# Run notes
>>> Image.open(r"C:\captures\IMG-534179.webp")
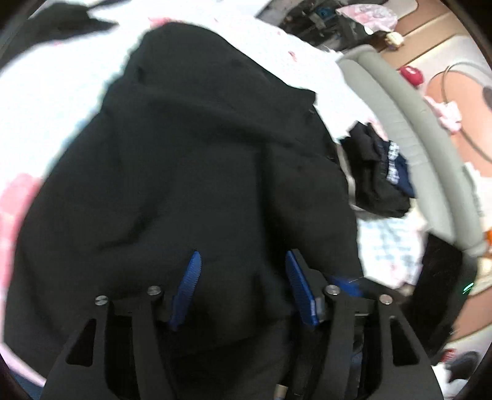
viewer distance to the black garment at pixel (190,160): 18.4 cm
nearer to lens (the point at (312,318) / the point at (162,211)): the point at (312,318)
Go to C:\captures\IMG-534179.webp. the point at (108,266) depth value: 12.2 cm
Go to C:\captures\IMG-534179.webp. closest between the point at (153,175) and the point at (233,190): the point at (153,175)
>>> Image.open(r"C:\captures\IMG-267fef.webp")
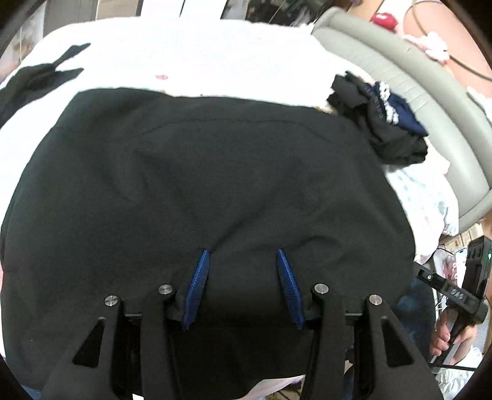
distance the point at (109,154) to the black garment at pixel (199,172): 9.5 cm
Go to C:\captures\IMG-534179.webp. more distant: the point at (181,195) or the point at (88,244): the point at (181,195)
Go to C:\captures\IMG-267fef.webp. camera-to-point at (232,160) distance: 16.3 cm
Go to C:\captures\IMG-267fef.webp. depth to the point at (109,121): 15.7 cm
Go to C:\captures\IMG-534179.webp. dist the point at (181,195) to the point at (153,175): 3.4 cm
